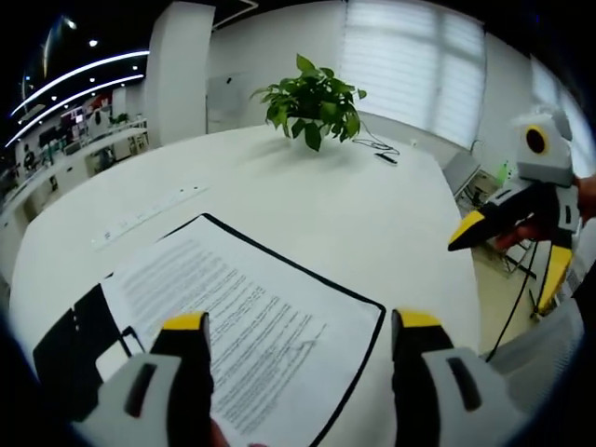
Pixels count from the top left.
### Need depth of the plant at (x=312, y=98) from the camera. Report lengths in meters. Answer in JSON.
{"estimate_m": 0.572}

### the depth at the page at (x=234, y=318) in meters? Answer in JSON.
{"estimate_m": 0.169}

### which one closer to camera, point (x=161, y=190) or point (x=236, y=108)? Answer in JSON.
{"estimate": "point (x=161, y=190)"}

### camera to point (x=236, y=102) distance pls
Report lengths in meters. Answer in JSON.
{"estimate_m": 2.483}

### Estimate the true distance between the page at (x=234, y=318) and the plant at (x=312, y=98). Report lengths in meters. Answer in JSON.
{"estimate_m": 0.667}

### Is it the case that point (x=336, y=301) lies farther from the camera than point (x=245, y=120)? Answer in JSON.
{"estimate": false}

